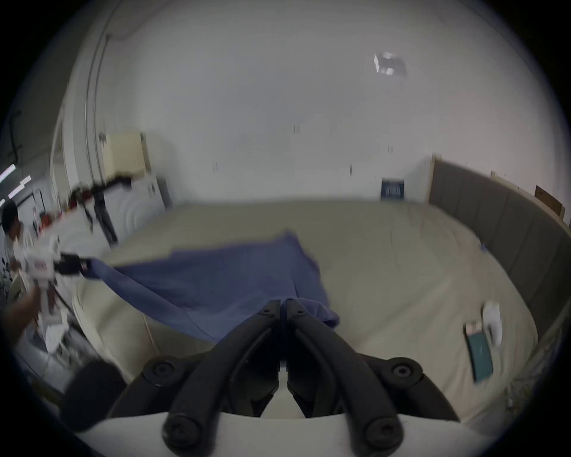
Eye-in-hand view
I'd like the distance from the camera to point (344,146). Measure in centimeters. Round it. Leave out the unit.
96
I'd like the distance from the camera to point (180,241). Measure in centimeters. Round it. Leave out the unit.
68
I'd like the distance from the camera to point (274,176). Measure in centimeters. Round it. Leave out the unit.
115
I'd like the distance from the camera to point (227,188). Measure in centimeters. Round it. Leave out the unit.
125
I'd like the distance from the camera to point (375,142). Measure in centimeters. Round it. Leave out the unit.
90
